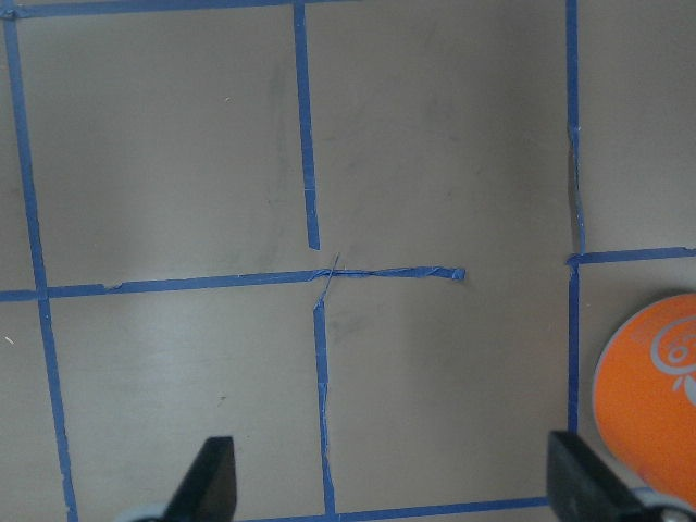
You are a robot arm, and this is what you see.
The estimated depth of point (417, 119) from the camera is 44 cm.
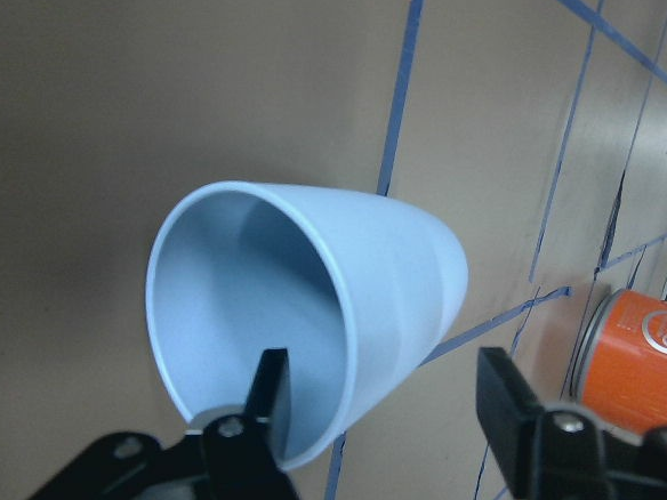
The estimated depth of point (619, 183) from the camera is 59 cm.
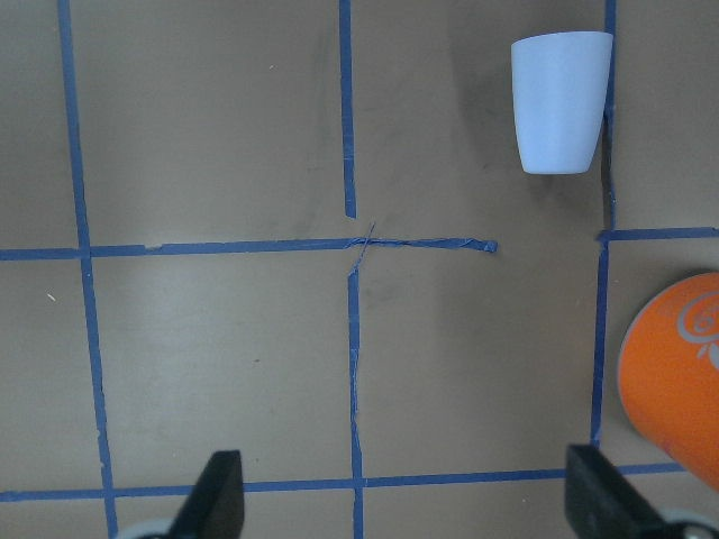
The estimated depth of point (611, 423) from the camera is 51 cm.
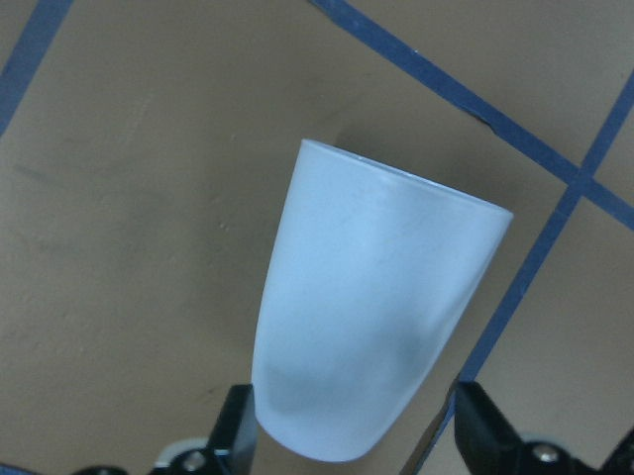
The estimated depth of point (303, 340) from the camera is 16 cm.
